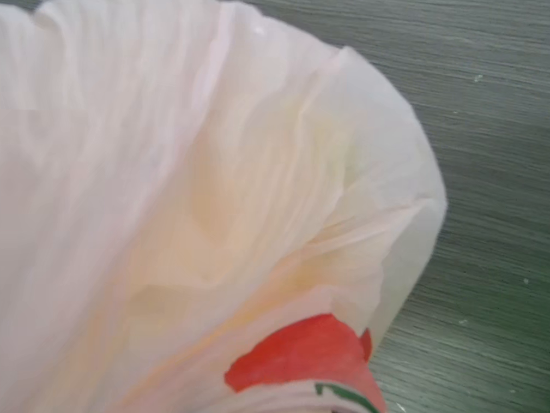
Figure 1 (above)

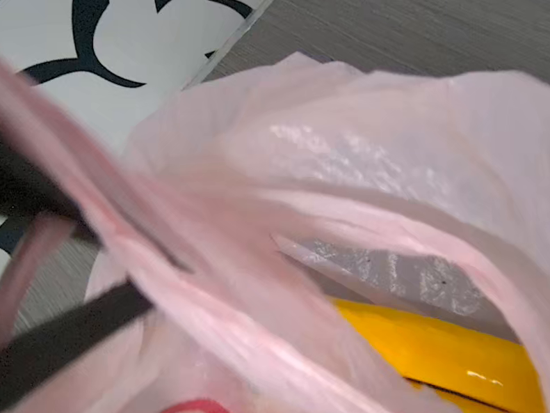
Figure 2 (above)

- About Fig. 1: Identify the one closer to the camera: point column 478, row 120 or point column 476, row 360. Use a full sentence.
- Measured from the camera, the closer of point column 478, row 120 and point column 476, row 360 is point column 476, row 360.
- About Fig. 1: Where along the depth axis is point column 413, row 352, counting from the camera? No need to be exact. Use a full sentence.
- As far as I can tell, point column 413, row 352 is 210 mm from the camera.
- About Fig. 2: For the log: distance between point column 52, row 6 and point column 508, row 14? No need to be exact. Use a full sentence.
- The vector from point column 52, row 6 to point column 508, row 14 has a length of 362 mm.
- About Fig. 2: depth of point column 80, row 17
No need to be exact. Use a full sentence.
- The estimated depth of point column 80, row 17 from the camera is 410 mm.
